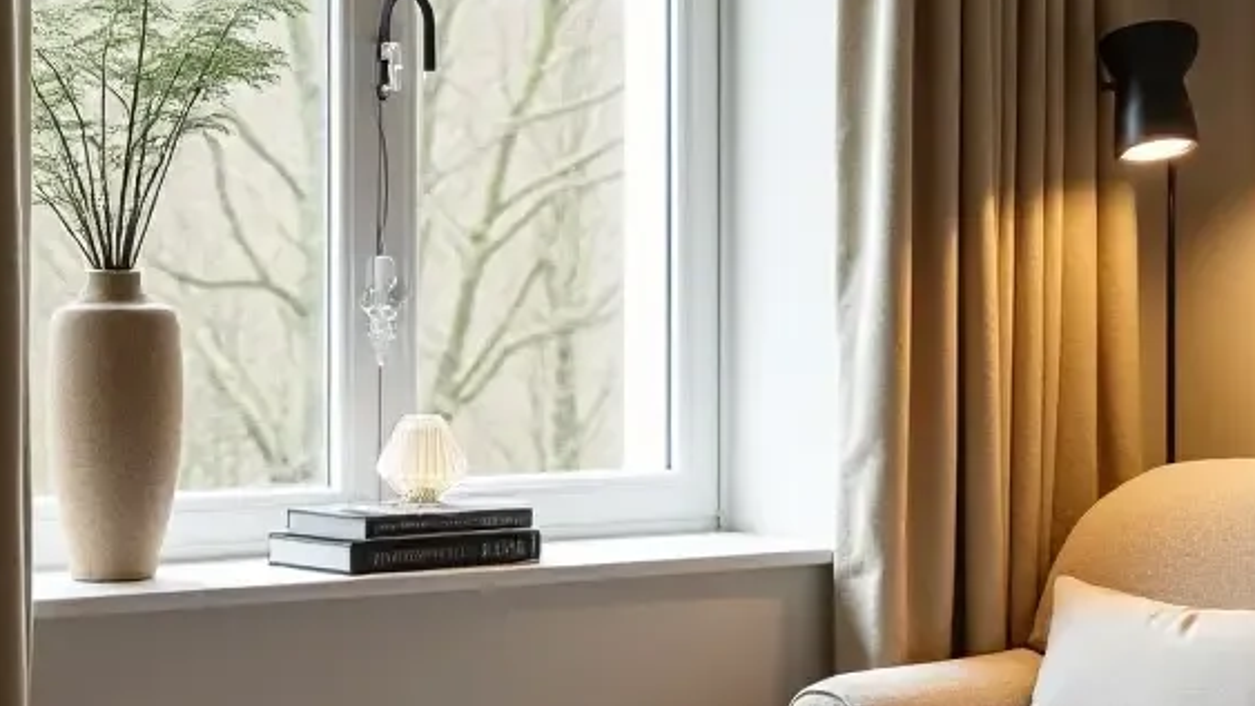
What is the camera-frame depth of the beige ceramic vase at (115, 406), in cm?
357.6
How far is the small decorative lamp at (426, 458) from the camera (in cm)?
390.8
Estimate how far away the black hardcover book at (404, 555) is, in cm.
380.1
